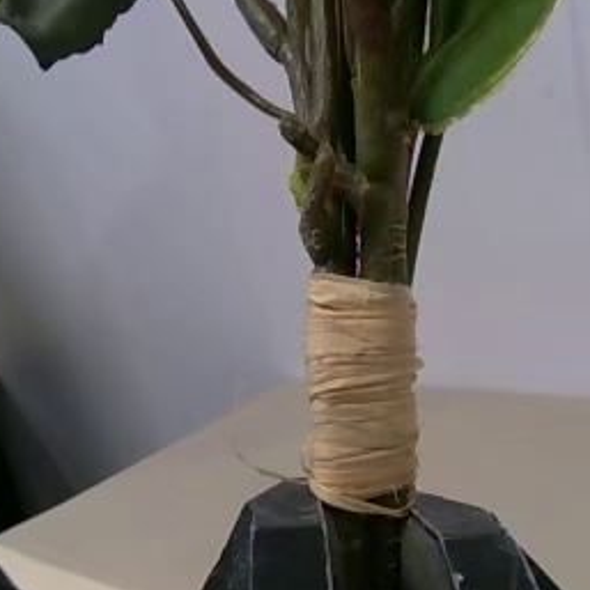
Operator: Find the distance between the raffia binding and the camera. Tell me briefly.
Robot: The estimated depth of the raffia binding from the camera is 9.0cm.
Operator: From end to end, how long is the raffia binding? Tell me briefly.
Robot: Measured along its longest side, the raffia binding is about 2.3cm.
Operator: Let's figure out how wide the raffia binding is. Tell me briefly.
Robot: A gripper closing on the raffia binding needs an opening of about 1.1cm.
